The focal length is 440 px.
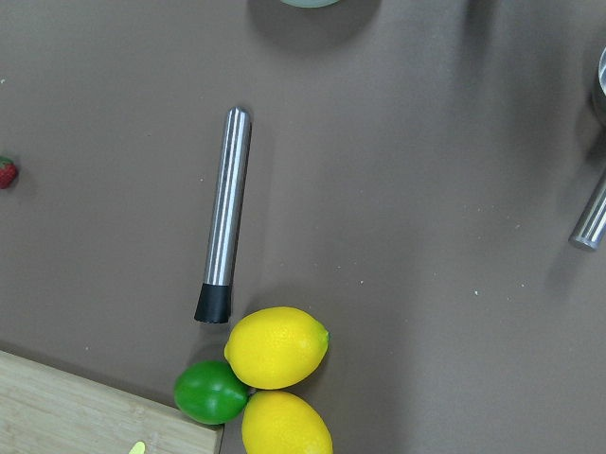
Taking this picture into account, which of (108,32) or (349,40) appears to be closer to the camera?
(349,40)

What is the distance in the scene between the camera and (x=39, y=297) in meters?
0.48

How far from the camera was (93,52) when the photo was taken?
0.49 metres

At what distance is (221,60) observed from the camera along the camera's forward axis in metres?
0.45

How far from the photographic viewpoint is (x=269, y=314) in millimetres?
373

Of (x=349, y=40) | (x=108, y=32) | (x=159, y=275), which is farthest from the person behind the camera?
(x=108, y=32)

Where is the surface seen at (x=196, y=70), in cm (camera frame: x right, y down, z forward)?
(-11.2, -16.1, 45.4)

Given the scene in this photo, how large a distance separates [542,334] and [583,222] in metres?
0.10

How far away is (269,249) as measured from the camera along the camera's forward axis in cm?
42.2

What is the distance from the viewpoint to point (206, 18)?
0.46 m

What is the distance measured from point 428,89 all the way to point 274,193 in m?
0.17

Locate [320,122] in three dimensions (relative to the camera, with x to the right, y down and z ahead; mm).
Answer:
(16, -99, 418)

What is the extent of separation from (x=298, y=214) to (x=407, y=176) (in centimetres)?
10.6

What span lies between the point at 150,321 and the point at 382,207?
0.854 ft

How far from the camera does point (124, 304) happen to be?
17.98 inches

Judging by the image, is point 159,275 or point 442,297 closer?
point 442,297

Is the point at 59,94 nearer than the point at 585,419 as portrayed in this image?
No

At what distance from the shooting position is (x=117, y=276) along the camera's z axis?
46.1 centimetres

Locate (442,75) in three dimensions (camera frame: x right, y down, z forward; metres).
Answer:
(0.124, -0.135, 0.393)

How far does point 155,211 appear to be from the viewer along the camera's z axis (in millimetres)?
455

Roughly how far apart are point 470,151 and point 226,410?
310 mm

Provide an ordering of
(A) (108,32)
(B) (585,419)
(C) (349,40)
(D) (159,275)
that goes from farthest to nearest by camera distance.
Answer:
(A) (108,32), (D) (159,275), (C) (349,40), (B) (585,419)

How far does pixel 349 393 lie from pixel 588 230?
23.5cm
